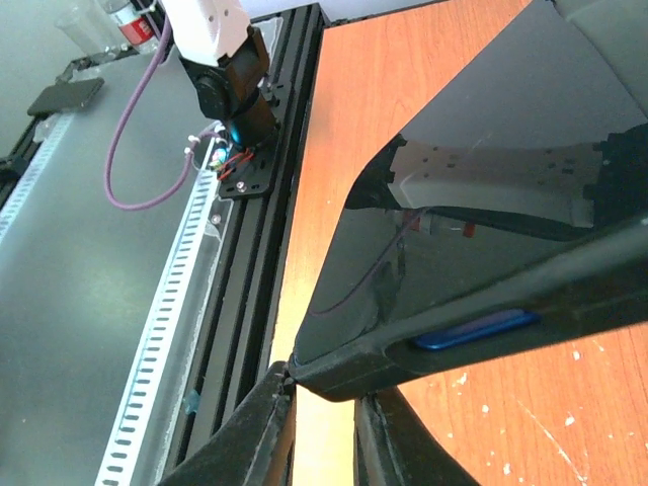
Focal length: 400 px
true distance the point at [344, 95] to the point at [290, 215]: 19cm
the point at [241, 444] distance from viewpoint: 6cm
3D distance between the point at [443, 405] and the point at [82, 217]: 54cm
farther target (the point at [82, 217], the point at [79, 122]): the point at [79, 122]
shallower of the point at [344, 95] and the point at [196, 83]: the point at [196, 83]
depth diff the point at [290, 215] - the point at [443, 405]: 16cm
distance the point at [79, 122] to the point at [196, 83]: 44cm
